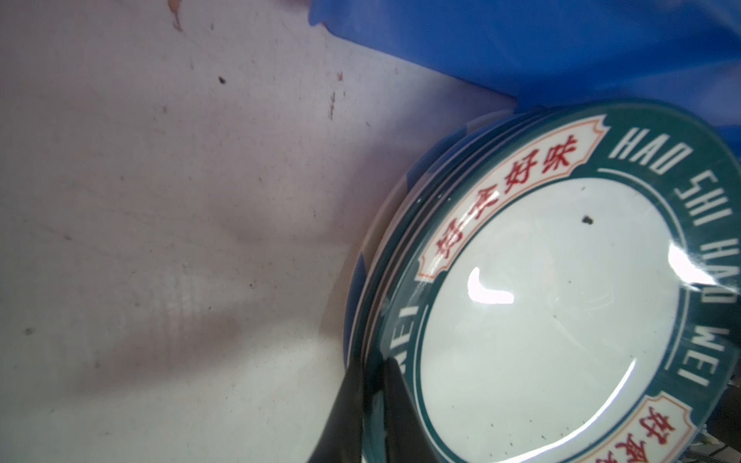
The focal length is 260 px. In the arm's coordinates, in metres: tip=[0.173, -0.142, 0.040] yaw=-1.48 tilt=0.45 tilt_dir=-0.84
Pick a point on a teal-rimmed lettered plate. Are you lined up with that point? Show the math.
Teal-rimmed lettered plate: pixel (541, 320)
Spot straight below the gripper: (343, 323)
Offset right in the picture ~ 0.092 m
Offset up in the picture ~ 0.000 m
Picture right, in the arm's axes = (cos(yaw), sin(yaw)) = (cos(-1.48), sin(-1.48)) = (0.091, -0.996)
Picture up, in the arm's axes = (-sin(yaw), cos(yaw)) = (0.996, 0.091)
Move = offset right * picture right + offset up * picture up = 0.092 * (0.091, -0.996) + 0.000 * (0.996, 0.091) = (0.008, -0.092) m
Goal = tip + move = (0.173, -0.142) + (0.008, -0.092) = (0.181, -0.234) m
Length of the move = sqrt(0.008**2 + (-0.092)**2) = 0.092 m
Lined up (within 0.02 m)? 0.092 >= 0.02, so no
